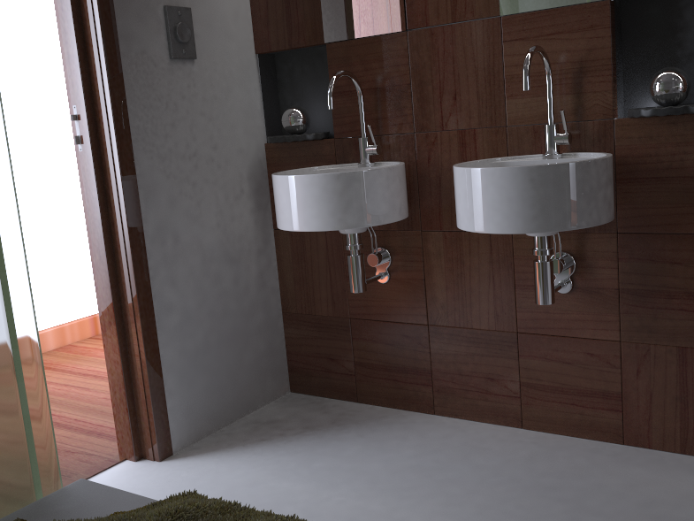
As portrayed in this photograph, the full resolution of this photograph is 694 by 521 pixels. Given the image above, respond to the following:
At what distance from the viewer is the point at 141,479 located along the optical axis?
2.38 meters

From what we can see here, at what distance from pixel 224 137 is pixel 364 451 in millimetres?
1147

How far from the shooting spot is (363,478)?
226cm

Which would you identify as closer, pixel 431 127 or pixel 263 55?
pixel 431 127

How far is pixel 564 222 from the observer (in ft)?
6.25

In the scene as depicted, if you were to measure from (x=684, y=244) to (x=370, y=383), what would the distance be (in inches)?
46.6

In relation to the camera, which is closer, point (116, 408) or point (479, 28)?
point (479, 28)

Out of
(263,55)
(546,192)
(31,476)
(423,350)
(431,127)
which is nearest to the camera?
(31,476)

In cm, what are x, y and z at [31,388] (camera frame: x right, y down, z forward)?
(-51, 21, 128)

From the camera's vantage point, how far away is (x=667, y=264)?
7.00ft

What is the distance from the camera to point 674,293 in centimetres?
214

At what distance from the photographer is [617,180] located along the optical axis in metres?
2.17

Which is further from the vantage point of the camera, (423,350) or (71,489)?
(423,350)

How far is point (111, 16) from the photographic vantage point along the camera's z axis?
2290mm

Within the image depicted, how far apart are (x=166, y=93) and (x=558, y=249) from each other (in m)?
1.30

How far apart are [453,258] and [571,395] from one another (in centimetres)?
55

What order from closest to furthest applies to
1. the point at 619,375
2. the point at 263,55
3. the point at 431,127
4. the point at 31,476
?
1. the point at 31,476
2. the point at 619,375
3. the point at 431,127
4. the point at 263,55

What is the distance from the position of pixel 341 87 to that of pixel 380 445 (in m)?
1.18

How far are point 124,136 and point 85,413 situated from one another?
3.92 feet

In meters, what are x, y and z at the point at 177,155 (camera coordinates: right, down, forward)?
(-0.54, -0.34, 2.52)

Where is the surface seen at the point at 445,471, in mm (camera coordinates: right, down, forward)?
(281, 605, 2247)

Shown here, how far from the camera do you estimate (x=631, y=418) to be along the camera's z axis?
228 centimetres

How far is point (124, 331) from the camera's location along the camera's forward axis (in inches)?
96.9
